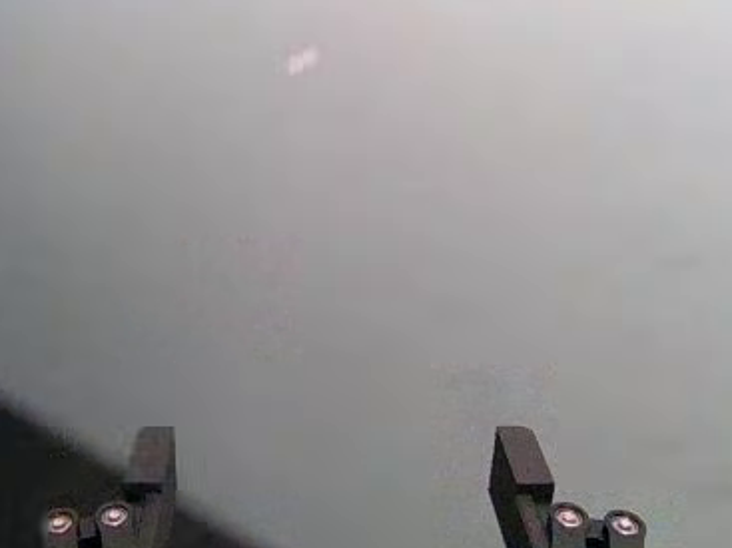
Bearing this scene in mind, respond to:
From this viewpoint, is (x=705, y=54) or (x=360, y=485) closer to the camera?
(x=705, y=54)

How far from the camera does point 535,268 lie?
1.482ft

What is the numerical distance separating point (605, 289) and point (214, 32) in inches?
12.65

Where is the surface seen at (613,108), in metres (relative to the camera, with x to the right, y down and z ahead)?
(0.128, -0.086, 0.413)

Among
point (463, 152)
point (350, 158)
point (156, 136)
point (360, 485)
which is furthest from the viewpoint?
point (156, 136)

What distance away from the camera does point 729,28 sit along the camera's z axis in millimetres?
378

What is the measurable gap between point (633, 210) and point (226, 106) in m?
0.290

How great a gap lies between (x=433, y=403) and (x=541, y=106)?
19.4cm

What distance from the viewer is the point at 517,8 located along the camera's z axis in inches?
16.93

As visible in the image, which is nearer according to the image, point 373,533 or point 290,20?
point 290,20

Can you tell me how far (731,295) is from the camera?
400 millimetres

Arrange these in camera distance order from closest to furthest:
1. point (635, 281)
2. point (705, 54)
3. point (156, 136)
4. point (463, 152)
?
point (705, 54)
point (635, 281)
point (463, 152)
point (156, 136)

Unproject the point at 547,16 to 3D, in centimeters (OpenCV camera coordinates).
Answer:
(9.8, -13.9, 42.2)

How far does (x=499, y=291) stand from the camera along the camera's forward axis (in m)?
0.467

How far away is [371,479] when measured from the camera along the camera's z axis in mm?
540

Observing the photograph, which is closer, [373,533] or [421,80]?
[421,80]

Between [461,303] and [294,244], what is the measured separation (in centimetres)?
13.0

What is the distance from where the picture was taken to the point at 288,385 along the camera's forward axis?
1.861 feet

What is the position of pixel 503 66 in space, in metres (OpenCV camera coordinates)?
(0.077, -0.117, 0.440)

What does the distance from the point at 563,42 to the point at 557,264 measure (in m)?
0.120

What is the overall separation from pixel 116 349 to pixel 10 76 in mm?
275

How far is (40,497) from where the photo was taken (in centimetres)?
62.1

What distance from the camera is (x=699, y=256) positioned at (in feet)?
1.328
